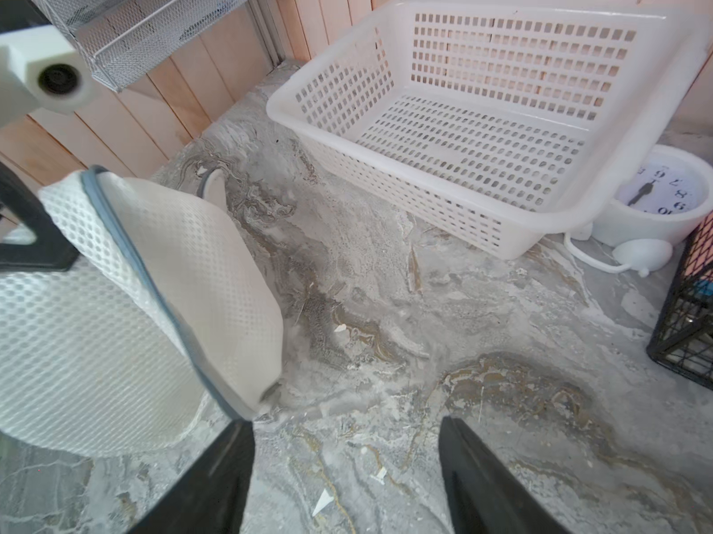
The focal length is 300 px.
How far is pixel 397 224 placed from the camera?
0.35 metres

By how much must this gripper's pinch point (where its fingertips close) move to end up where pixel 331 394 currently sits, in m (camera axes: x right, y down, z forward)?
(-0.021, 0.059, 0.177)

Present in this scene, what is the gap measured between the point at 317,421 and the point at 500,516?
0.744 ft

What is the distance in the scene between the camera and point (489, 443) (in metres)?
0.23

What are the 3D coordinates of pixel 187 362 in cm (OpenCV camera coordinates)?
(-9.9, 5.2, 17.4)

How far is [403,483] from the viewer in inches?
9.00

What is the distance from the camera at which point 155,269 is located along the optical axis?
0.16m

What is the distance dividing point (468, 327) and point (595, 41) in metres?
0.30

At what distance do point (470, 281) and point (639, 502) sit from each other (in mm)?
176

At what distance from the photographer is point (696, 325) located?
0.19 metres

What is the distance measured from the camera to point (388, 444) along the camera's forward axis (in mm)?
244

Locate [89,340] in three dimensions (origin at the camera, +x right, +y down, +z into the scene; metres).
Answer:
(-0.135, 0.035, 0.148)

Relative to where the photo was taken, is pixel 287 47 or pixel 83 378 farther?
pixel 287 47

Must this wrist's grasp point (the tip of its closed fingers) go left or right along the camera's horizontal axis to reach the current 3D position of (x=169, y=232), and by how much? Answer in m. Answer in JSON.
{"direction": "left", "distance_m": 0.101}

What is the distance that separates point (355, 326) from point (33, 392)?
0.22m

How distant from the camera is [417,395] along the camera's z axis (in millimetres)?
257

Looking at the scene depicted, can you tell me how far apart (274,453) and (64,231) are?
0.709 feet

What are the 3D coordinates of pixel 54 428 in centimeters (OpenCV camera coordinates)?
(-15.4, 7.7, 14.9)

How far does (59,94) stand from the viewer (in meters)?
0.16

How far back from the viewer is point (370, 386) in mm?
270

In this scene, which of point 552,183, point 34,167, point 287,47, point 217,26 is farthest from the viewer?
point 287,47

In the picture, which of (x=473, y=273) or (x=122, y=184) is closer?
(x=122, y=184)

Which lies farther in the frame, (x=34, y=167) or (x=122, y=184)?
(x=34, y=167)

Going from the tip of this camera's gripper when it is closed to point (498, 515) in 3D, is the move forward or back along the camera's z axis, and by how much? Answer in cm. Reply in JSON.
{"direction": "back", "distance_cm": 3.3}

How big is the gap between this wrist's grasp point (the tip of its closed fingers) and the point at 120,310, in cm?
13.7

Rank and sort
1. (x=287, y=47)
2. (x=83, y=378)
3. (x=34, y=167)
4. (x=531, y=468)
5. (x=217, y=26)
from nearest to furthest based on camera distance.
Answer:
(x=83, y=378)
(x=531, y=468)
(x=34, y=167)
(x=217, y=26)
(x=287, y=47)

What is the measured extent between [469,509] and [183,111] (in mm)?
761
